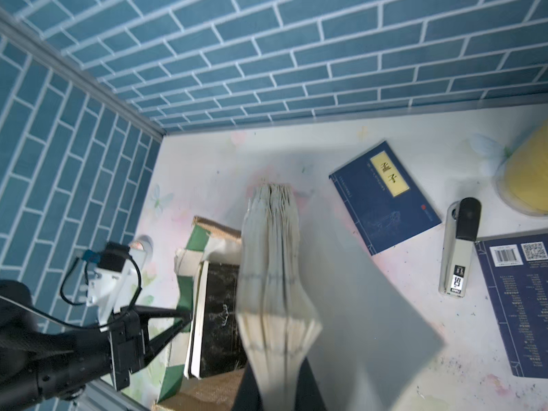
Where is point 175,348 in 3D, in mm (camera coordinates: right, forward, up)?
(-136, 310, -183)

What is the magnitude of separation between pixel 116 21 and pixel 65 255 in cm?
52.7

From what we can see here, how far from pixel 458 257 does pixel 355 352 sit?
226mm

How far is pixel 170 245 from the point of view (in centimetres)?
63.8

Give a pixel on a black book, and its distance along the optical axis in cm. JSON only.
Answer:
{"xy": [221, 312], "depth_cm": 34.0}

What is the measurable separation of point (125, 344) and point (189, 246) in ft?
0.42

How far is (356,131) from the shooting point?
1.725 ft

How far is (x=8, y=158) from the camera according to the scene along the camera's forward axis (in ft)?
1.59

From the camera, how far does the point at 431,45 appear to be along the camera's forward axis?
1.265 feet

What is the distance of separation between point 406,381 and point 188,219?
572 mm

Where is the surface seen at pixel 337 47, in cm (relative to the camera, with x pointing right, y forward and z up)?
(11.2, 41.5, 26.1)

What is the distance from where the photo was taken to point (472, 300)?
373mm

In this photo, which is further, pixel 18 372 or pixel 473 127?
pixel 473 127

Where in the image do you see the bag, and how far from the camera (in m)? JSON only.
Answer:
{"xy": [197, 396], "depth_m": 0.303}

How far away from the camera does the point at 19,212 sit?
1.646 ft

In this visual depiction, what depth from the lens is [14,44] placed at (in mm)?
489

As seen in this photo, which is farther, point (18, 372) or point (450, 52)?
point (450, 52)

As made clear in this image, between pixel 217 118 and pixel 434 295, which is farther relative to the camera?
pixel 217 118

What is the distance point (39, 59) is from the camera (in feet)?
1.73
